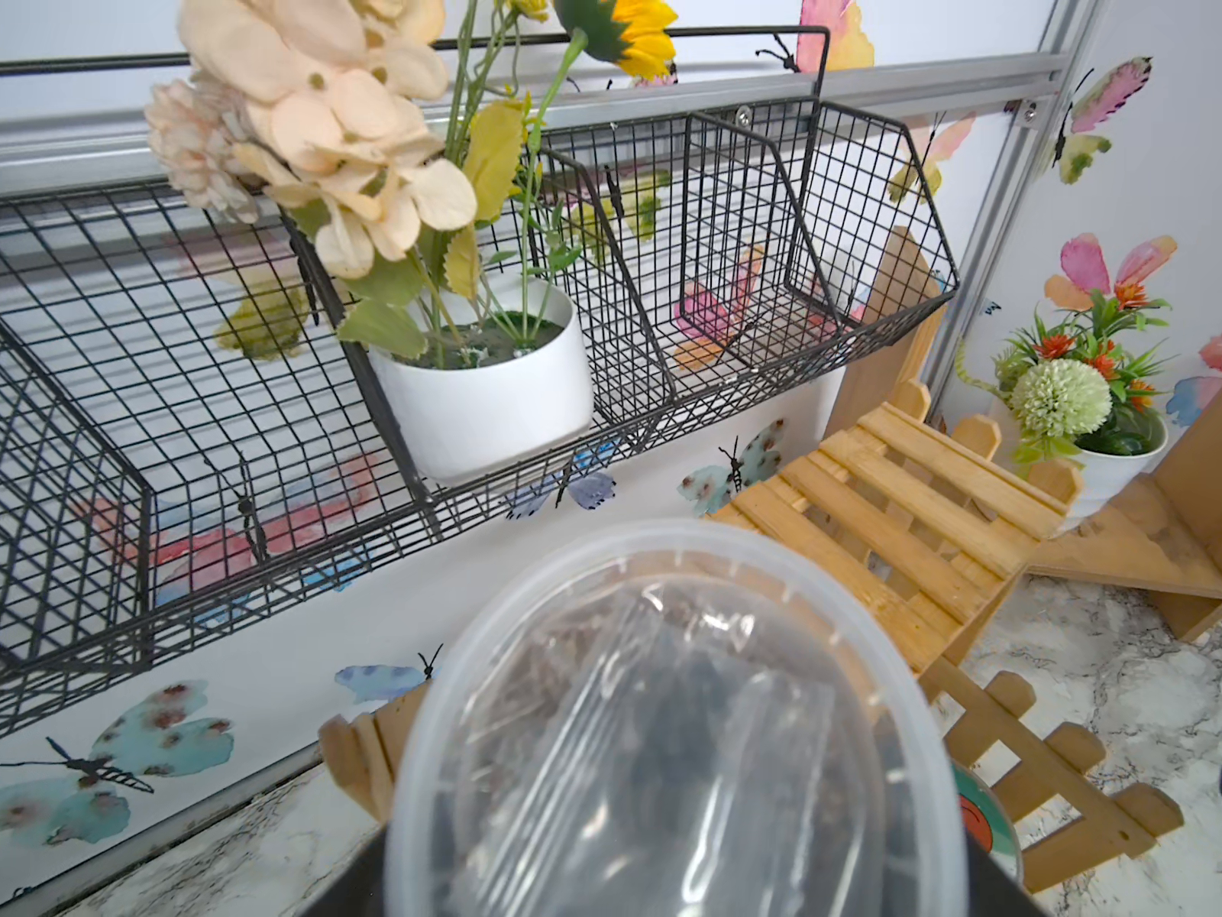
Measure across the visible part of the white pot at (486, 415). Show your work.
True size ≈ 8.2 cm
Opposite edges: (400, 425), (583, 343)
Size in the image = √((583 − 400)² + (425 − 343)²) = 201 px
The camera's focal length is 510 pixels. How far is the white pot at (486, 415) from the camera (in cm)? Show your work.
Depth = focal length × true size / size in the image = 510 × 8.2 / 201 = 20.8 cm
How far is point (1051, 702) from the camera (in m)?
0.465
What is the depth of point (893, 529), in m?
0.227
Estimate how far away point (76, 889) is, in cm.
35.3
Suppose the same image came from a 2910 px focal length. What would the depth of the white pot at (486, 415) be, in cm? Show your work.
Depth = focal length × true size / size in the image = 2910 × 8.2 / 201 = 118.7 cm
